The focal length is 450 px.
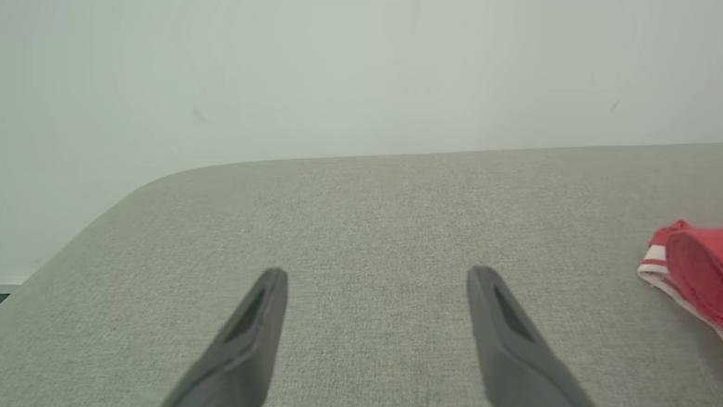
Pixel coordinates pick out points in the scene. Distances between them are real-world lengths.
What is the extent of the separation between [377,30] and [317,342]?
1.616 feet

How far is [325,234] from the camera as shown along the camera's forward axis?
0.340m

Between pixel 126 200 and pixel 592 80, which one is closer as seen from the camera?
pixel 126 200

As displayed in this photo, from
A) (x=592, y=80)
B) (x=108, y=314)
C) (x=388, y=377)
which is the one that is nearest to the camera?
(x=388, y=377)

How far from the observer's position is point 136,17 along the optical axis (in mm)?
644

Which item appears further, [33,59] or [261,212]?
[33,59]

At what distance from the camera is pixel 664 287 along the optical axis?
0.250 meters

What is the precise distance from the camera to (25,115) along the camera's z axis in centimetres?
71.1

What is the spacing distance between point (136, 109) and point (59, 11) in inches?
6.06

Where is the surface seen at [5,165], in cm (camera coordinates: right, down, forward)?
(-58.8, -6.4, 74.8)

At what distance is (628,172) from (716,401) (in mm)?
254

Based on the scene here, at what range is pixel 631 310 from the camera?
239 mm

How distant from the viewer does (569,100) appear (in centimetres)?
64.4

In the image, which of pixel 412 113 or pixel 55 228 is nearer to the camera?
pixel 412 113

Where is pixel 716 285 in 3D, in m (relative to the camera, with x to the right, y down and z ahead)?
(0.186, 0.042, 0.223)

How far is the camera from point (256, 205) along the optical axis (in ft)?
1.335

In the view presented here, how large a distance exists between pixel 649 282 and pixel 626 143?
474 millimetres

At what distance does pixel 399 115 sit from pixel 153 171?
1.303 ft

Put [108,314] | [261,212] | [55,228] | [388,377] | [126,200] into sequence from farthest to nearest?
[55,228] > [126,200] > [261,212] > [108,314] > [388,377]

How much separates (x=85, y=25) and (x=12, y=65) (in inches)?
5.53

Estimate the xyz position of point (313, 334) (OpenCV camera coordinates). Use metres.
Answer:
(-0.027, 0.074, 0.249)

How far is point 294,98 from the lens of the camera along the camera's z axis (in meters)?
0.672

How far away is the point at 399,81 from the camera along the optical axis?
653mm
